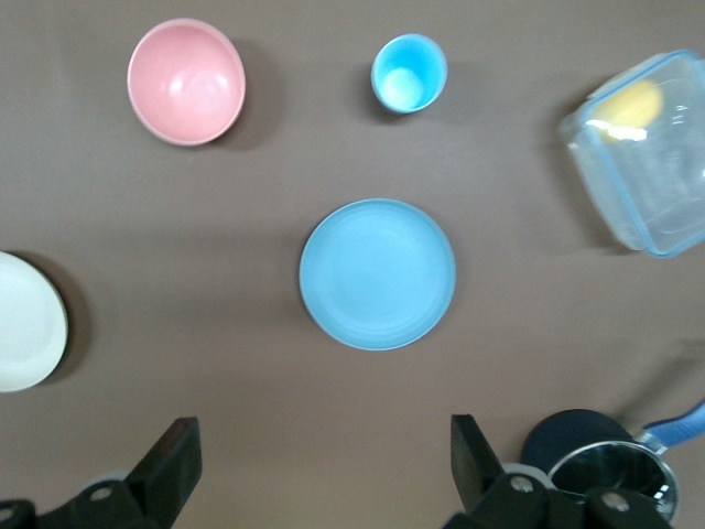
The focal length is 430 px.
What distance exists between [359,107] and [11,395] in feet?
2.047

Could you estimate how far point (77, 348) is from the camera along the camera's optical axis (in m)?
0.591

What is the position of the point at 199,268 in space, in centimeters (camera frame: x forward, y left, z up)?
(56.9, 20.8, -0.3)

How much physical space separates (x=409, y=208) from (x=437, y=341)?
0.607 ft

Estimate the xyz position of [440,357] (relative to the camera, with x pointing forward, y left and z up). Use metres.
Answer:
(0.587, -0.117, -0.126)

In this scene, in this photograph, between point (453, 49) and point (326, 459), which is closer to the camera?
point (453, 49)

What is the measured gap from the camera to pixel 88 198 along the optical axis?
556mm

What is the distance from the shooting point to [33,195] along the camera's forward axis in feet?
1.823

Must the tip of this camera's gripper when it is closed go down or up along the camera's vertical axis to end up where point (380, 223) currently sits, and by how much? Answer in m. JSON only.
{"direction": "up", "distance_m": 0.115}

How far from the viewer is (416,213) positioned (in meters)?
0.542

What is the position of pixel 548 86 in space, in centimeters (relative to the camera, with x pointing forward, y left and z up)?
(51.6, -23.5, 21.9)

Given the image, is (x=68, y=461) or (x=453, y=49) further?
(x=68, y=461)

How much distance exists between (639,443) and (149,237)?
2.223 ft

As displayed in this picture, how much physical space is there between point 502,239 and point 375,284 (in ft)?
0.580

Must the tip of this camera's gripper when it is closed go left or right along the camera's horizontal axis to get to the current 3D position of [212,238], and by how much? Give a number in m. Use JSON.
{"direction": "left", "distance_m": 0.178}

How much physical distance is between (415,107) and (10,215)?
1.802 feet

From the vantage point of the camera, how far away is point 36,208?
559 mm

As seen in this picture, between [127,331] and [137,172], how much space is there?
218 mm

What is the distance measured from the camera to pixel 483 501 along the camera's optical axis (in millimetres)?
100

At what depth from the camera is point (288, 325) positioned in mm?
581

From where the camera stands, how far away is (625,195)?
1.625ft

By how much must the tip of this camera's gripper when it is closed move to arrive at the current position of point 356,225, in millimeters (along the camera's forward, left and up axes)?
(385, -12, 112)

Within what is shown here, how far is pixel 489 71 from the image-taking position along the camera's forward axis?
0.515 meters

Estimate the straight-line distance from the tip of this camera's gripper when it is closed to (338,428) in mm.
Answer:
472

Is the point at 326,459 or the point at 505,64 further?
the point at 326,459
